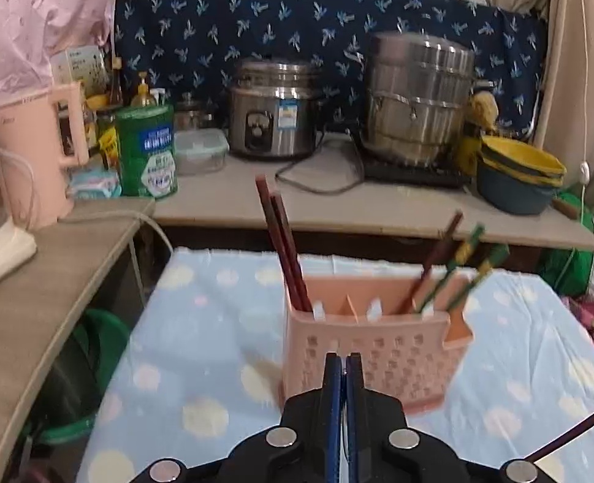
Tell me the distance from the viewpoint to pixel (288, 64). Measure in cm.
Its depth is about 86.8 cm.
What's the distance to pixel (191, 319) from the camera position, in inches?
Maybe 18.7 in.
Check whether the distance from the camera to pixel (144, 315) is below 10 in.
No.
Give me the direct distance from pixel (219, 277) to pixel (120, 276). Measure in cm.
It comes to 30.9 cm.
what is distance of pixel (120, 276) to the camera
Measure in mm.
Roughly 732 mm.
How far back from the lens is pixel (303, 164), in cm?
Estimated at 97.0 cm.
